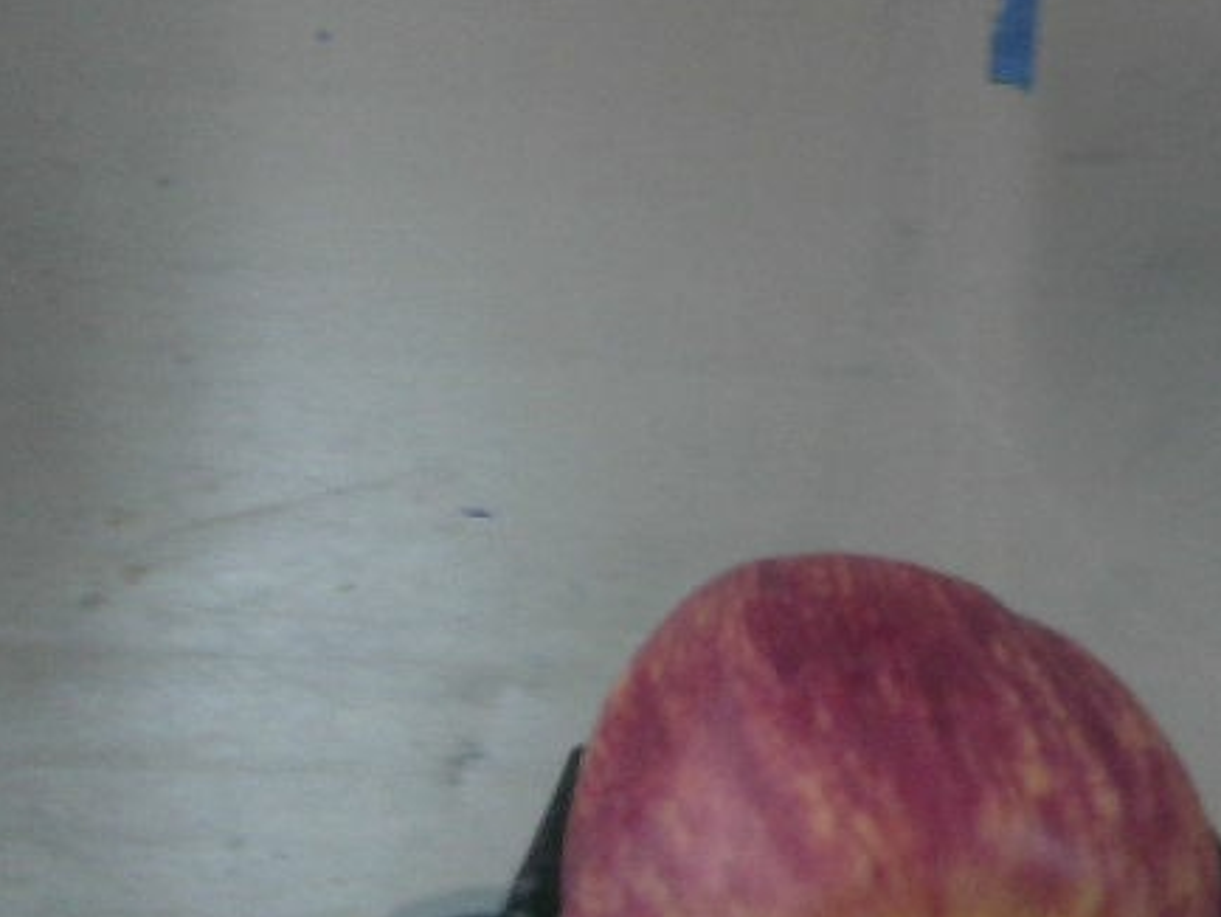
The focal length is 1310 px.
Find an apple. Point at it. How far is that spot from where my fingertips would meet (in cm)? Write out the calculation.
Where the fingertips would meet: at (855, 808), depth ≈ 16.0 cm
Apple: at (870, 794), depth ≈ 10.3 cm
Forward = object depth - fingertip depth = 10.3 - 16.0 = -5.7 cm
Right of the fingertips ≈ -0.3 cm
Down from the fingertips ≈ -2.2 cm
Distance = sqrt(forward^2 + right^2 + down^2) = sqrt((-5.7)^2 + (-0.3)^2 + (-2.2)^2) = 6.1 cm
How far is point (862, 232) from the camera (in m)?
0.296
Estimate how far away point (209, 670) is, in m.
0.306
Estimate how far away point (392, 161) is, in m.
0.293
